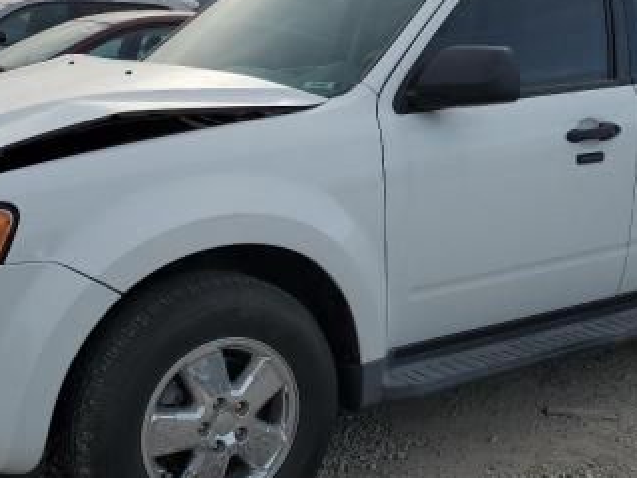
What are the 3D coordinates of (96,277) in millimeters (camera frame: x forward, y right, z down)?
(2796, -580, 102)

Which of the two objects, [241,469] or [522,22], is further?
[522,22]

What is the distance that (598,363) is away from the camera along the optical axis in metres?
4.93

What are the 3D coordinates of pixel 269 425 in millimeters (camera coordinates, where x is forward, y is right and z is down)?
(3196, -146, 557)

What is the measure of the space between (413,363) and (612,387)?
1474mm

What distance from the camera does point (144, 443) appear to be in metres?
2.95

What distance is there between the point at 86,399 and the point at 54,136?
0.71 meters

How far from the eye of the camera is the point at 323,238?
3.16 metres

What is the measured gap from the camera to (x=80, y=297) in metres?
2.78

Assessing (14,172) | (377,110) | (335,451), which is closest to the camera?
(14,172)

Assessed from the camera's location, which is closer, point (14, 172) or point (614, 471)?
point (14, 172)

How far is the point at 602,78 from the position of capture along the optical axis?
12.9 feet

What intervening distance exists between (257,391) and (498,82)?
3.89 feet

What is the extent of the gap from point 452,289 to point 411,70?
74 centimetres

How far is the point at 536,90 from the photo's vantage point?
375cm

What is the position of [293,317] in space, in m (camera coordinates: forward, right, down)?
(3.14, -0.07, 0.23)

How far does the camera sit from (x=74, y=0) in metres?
11.4

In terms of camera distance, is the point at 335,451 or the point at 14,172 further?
the point at 335,451

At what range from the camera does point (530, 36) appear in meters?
3.80

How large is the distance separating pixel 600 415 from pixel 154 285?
2.17m

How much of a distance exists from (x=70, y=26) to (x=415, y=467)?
6.39 meters

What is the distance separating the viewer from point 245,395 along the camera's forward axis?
122 inches

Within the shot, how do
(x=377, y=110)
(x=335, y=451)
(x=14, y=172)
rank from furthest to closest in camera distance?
(x=335, y=451)
(x=377, y=110)
(x=14, y=172)
